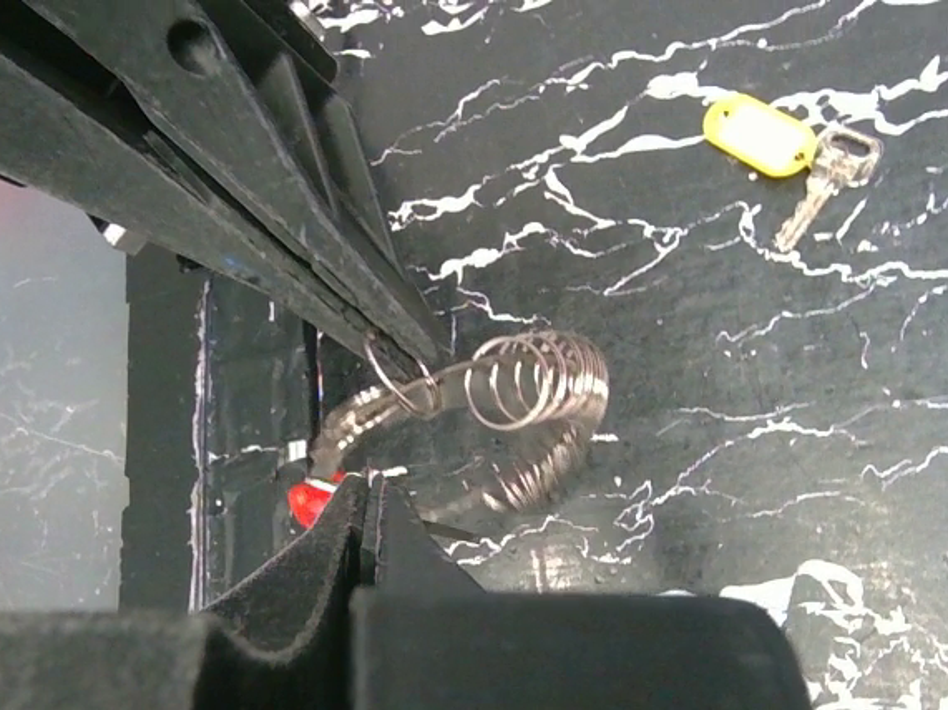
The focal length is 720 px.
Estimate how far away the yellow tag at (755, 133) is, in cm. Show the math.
Real size ≈ 4.7 cm
Edge pixels: (710, 111), (811, 161)
Size in the image = √((811 - 710)² + (161 - 111)²) = 113 px
Depth = focal length · real size / size in the image = 720 · 4.7 / 113 = 29.9 cm
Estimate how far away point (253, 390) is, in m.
0.38
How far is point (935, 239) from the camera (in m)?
0.26
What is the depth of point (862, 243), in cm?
27.0
